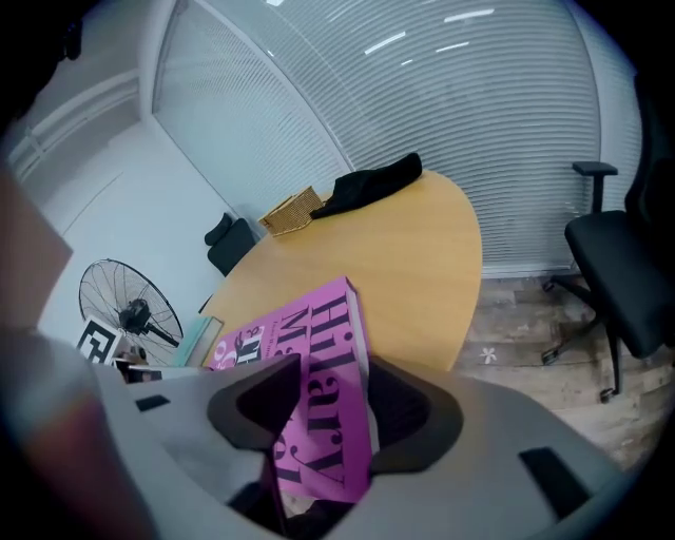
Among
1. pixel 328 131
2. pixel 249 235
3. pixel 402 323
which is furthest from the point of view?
pixel 249 235

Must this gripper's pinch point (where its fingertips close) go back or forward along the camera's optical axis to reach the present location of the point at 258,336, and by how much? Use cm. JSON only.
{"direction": "forward", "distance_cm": 4.0}

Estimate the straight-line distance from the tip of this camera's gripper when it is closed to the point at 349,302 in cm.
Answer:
3.9

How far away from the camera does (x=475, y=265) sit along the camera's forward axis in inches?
4.70

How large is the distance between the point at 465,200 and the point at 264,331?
301 millimetres

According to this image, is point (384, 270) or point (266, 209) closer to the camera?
point (384, 270)

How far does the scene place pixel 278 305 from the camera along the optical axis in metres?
0.25

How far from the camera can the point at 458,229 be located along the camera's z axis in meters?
0.16

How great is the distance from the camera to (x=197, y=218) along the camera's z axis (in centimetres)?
106.2

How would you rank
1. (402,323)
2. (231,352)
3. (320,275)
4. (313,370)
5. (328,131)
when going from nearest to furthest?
(313,370), (402,323), (231,352), (320,275), (328,131)

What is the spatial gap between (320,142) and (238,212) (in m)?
0.97

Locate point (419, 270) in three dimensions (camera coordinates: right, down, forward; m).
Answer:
(0.083, -0.004, 0.153)

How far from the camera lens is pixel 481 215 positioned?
523 mm

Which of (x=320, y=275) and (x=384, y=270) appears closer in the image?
(x=384, y=270)

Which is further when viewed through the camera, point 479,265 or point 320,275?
point 320,275

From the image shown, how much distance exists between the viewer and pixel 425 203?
223 millimetres

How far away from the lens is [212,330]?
302 millimetres

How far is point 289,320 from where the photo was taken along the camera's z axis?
0.14 metres

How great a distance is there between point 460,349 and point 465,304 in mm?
37

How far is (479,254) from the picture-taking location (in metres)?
0.12

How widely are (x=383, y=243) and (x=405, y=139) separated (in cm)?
53.3

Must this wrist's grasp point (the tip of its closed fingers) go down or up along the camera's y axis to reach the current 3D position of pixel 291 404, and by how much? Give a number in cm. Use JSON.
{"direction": "down", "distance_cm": 2.7}

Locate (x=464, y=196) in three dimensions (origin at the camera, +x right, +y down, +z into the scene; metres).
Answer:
(0.183, -0.113, 0.182)

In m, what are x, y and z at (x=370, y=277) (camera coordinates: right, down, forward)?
(0.038, 0.004, 0.184)

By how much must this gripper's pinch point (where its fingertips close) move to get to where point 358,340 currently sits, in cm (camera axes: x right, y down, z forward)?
(2.1, -0.7, 0.1)

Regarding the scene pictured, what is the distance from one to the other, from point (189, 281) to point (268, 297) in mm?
1390

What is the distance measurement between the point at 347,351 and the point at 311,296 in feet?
0.20
